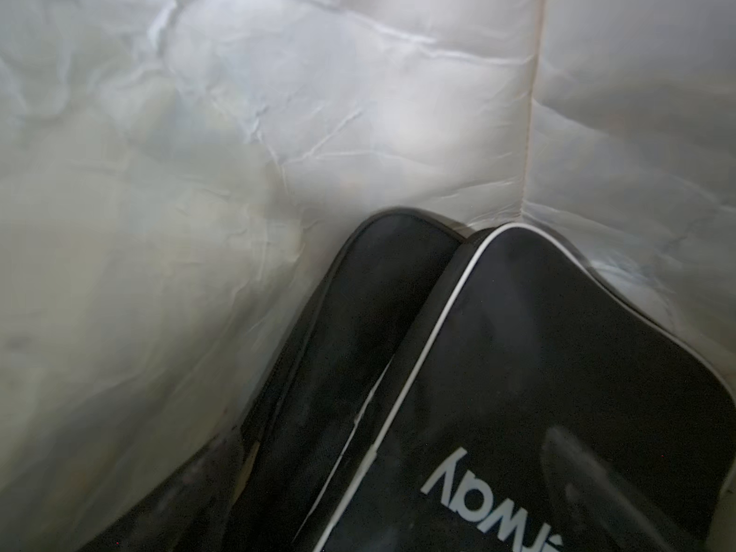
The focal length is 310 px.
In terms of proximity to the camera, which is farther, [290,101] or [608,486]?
[290,101]

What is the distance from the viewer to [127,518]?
0.065m

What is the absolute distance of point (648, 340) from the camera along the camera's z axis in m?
0.160

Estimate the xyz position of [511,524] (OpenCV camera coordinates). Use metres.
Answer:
(0.064, 0.103, 0.136)

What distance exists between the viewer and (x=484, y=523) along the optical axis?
13.7cm

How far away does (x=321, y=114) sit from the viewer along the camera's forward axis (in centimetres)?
11.6

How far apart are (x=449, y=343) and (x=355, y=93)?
0.349 feet

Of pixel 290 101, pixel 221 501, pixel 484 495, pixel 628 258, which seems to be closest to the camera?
pixel 221 501

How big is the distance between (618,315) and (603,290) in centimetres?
1.5

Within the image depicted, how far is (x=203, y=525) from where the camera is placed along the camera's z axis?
8.2cm

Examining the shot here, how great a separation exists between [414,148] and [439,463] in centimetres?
13.2

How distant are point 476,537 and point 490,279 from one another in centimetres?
10.7

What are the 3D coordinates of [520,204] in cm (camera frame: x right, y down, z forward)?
(8.5, -3.7, 16.8)

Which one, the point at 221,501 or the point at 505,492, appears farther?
the point at 505,492

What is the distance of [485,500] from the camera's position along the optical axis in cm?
13.8

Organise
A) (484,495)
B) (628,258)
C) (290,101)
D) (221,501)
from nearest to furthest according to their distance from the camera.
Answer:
1. (221,501)
2. (290,101)
3. (484,495)
4. (628,258)

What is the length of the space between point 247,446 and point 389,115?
0.146 metres

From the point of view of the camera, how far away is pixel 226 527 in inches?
3.76

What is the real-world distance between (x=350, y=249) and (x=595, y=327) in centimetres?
13.6

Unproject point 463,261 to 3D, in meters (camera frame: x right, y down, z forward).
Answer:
(0.048, -0.007, 0.154)

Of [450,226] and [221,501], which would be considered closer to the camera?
[221,501]

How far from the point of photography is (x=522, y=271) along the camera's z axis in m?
0.156

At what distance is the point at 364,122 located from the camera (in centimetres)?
12.3
